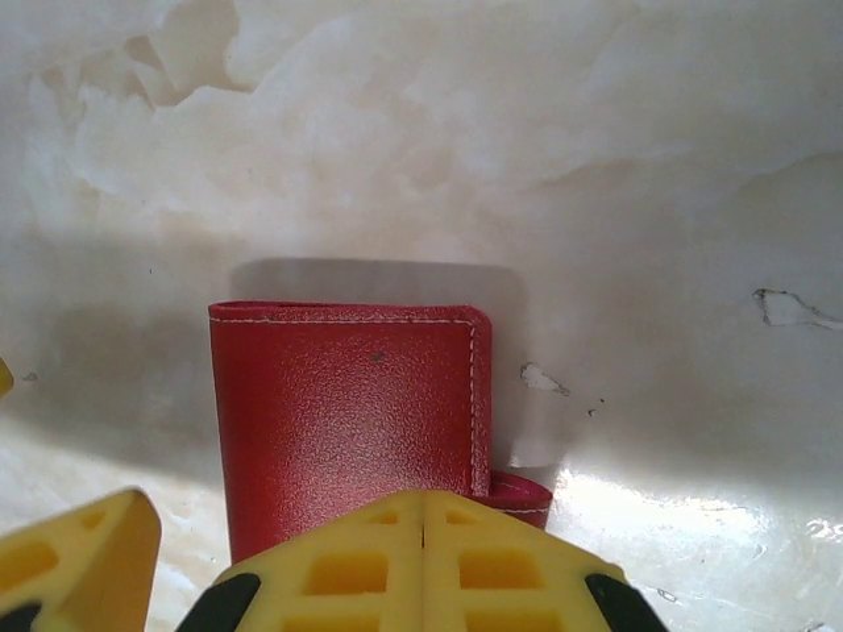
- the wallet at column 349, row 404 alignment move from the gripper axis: 2 centimeters left, 0 centimeters up
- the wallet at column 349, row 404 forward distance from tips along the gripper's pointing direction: 3 centimeters
